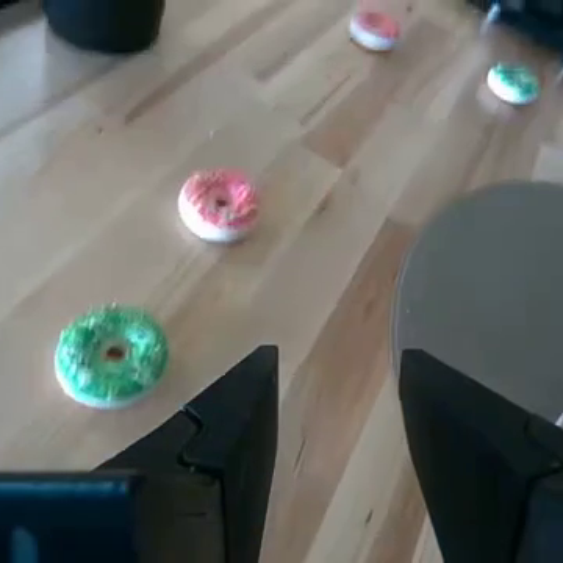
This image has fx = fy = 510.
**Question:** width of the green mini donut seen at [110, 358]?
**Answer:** 4.7 cm

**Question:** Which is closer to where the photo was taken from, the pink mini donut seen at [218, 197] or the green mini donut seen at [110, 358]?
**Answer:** The green mini donut

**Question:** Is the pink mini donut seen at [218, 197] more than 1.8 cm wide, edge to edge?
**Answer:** Yes

